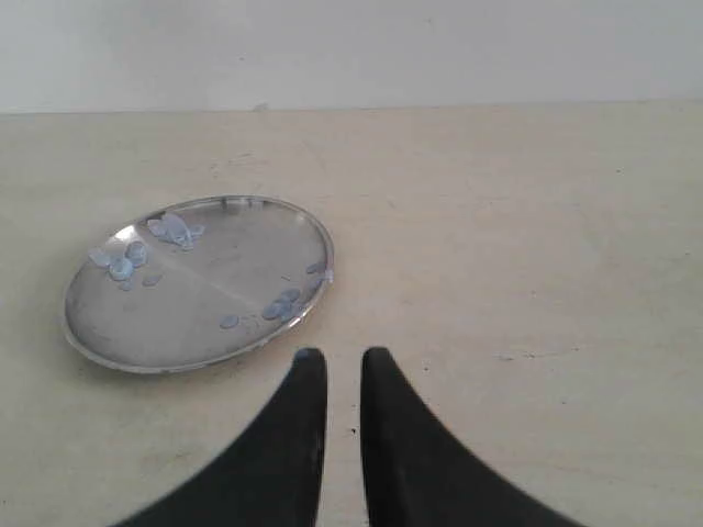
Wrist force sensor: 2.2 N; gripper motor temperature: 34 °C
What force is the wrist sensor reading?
2.2 N
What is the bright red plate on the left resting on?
The plate is silver-grey rather than red, and it rests on a light beige surface.
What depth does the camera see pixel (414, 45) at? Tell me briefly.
Depth: 61.7 centimeters.
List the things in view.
Decorated plate, pale surface, wall or panel, gripper fingers
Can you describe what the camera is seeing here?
A shiny silver plate with pale bluish decorations rests on a light, slightly marked surface, with a pale wall or panel behind it. Two dark gripper fingers reach in from the bottom of the view. Nothing is held between them.
